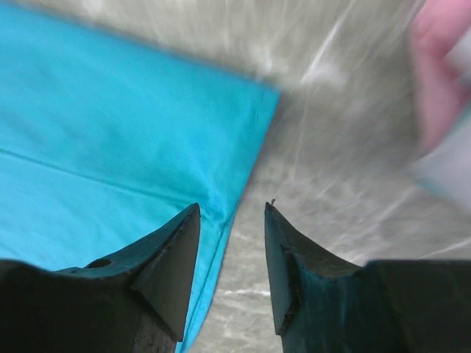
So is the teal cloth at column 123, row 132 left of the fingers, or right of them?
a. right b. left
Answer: b. left
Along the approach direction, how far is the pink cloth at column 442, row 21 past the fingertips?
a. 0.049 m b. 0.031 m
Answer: a. 0.049 m
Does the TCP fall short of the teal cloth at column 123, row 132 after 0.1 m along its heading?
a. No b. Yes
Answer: a. No
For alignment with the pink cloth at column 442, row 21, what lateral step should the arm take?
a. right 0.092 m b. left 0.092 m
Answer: a. right 0.092 m
